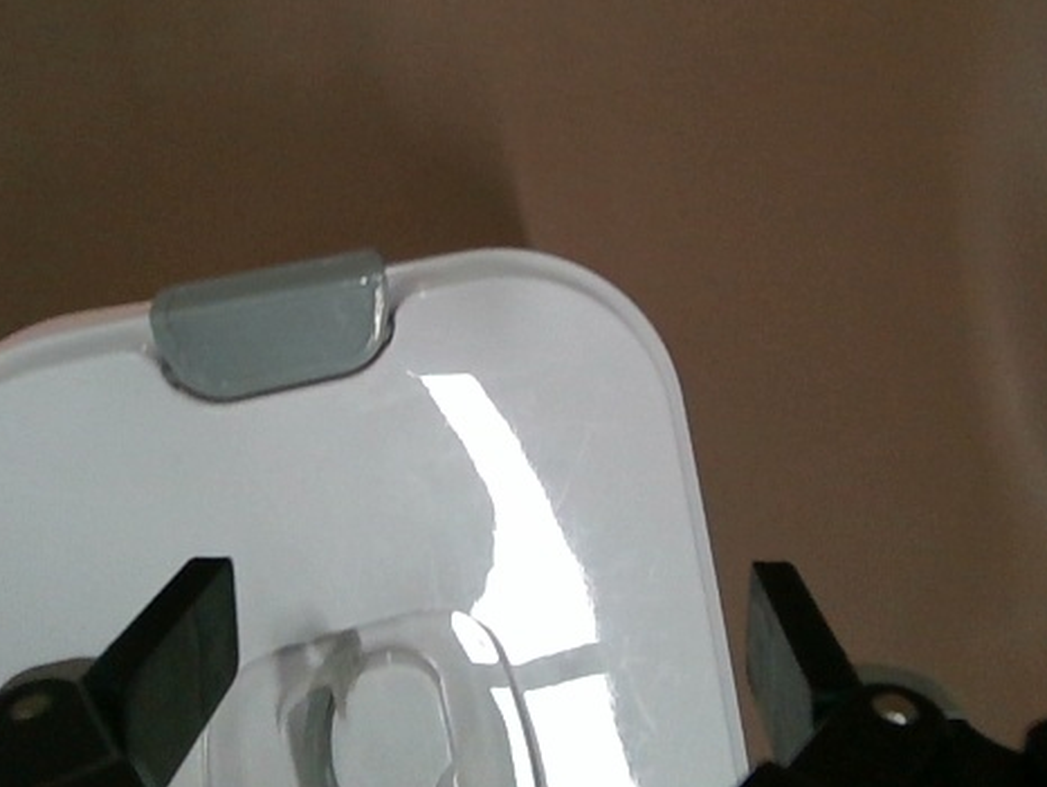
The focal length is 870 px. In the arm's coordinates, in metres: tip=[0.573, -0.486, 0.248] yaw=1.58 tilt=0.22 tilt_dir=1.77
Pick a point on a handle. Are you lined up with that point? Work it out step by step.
Handle: pixel (385, 720)
Going straight down, the gripper lands at: (441, 474)
Offset right in the image: about -0.020 m
Offset up in the image: about -0.073 m
Image right, in the arm's axes = (cos(yaw), sin(yaw)) = (cos(1.58), sin(1.58)) = (-0.009, 1.000)
Image up, in the arm's axes = (-sin(yaw), cos(yaw)) = (-1.000, -0.009)
Move = offset right * image right + offset up * image up = -0.020 * (-0.009, 1.000) + (-0.073) * (-1.000, -0.009) = (0.073, -0.019) m
Goal = tip + move = (0.573, -0.486) + (0.073, -0.019) = (0.646, -0.505) m
Length of the move = sqrt(0.073^2 + (-0.019)^2) = 0.075 m
Lined up (within 0.02 m)? 0.075 >= 0.02, so no
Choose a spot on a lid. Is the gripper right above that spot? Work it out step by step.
Lid: pixel (93, 475)
Going straight down, the gripper lands at: (441, 474)
Offset right in the image: about -0.096 m
Offset up in the image: about 0.007 m
Image right, in the arm's axes = (cos(yaw), sin(yaw)) = (cos(1.58), sin(1.58)) = (-0.009, 1.000)
Image up, in the arm's axes = (-sin(yaw), cos(yaw)) = (-1.000, -0.009)
Move = offset right * image right + offset up * image up = -0.096 * (-0.009, 1.000) + 0.007 * (-1.000, -0.009) = (-0.006, -0.096) m
Goal = tip + move = (0.573, -0.486) + (-0.006, -0.096) = (0.567, -0.582) m
Length of the move = sqrt((-0.006)^2 + (-0.096)^2) = 0.096 m
Lined up (within 0.02 m)? 0.096 >= 0.02, so no
